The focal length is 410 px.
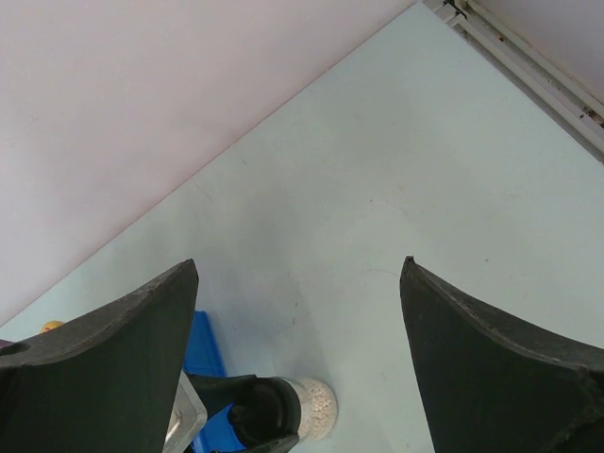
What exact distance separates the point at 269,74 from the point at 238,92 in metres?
0.052

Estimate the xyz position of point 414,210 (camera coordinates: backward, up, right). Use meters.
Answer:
(-0.474, 0.018, 0.131)

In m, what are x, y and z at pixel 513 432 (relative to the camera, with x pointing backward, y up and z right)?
(-0.072, -0.037, 0.038)

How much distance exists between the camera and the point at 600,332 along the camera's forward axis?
35.6cm

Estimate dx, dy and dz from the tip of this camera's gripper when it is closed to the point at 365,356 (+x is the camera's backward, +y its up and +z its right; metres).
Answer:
(-0.294, -0.125, 0.071)

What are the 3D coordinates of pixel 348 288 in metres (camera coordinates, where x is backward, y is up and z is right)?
(-0.479, -0.073, 0.055)

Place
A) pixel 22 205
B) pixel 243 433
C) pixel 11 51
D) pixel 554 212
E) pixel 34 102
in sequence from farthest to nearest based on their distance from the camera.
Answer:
pixel 22 205, pixel 34 102, pixel 11 51, pixel 554 212, pixel 243 433

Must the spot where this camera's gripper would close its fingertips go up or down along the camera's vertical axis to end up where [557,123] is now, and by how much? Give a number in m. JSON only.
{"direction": "up", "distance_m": 0.127}

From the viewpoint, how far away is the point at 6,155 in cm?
52.6

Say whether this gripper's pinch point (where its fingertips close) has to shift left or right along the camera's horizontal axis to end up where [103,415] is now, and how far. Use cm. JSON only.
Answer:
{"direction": "left", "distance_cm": 3.6}

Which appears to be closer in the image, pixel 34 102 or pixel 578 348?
pixel 578 348

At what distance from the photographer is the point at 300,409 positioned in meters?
0.368

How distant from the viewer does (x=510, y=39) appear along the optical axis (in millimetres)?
525

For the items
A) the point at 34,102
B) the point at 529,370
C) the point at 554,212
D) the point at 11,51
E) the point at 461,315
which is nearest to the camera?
the point at 529,370

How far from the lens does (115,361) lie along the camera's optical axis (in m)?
0.083

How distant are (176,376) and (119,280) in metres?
0.605

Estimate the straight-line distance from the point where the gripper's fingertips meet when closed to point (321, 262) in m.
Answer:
0.360

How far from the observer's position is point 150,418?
0.335ft

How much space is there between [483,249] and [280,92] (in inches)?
14.63

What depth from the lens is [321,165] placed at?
557 millimetres

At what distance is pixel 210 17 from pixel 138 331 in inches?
19.32

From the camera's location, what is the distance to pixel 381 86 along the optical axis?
55.4 cm

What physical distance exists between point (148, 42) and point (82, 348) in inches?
19.66

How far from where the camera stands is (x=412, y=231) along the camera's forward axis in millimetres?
466

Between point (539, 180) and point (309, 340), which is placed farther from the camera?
point (309, 340)

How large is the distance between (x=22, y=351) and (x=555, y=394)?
0.294ft

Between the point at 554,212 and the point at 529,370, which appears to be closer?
the point at 529,370
